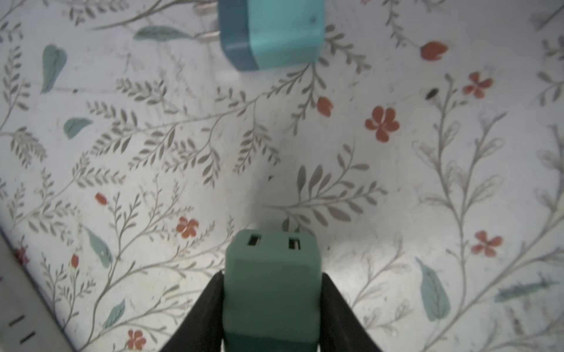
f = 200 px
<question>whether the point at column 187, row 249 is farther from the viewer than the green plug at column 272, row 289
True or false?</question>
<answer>True.</answer>
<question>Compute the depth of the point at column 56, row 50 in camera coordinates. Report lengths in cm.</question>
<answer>Approx. 13 centimeters.</answer>
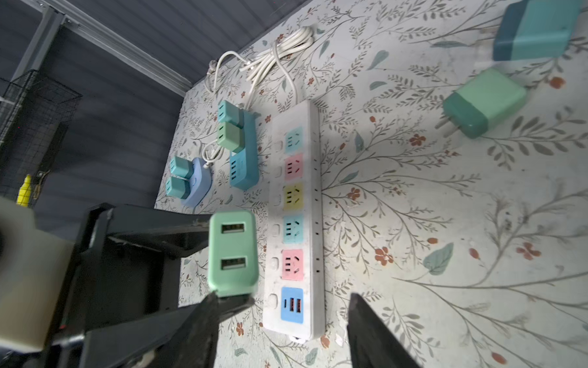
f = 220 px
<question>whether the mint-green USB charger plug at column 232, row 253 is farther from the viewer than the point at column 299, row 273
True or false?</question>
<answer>False.</answer>
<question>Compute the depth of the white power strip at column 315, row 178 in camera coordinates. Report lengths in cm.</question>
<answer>Approx. 31 centimeters.</answer>
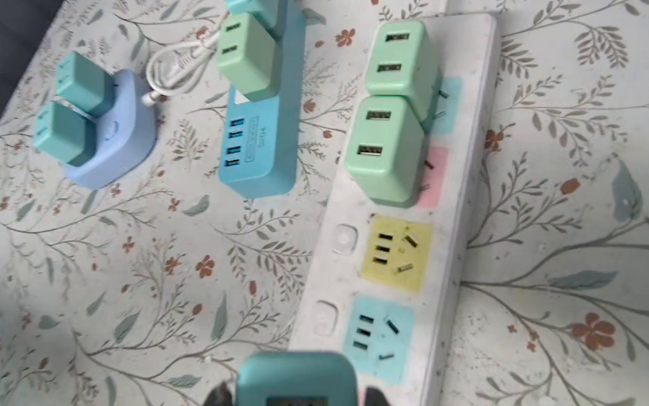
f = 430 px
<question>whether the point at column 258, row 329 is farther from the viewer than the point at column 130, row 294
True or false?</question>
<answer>False.</answer>
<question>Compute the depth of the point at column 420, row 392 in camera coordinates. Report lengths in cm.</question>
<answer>Approx. 21 centimeters.</answer>
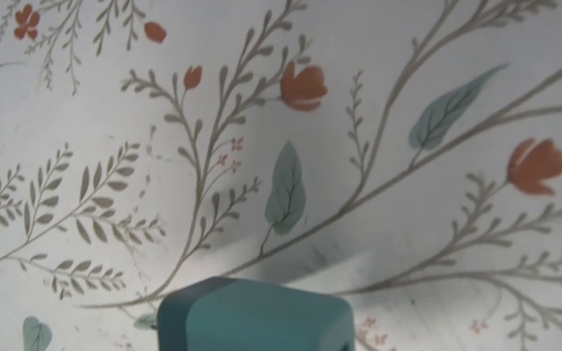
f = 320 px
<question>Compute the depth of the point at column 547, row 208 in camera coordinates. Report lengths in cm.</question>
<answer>Approx. 10 centimeters.</answer>
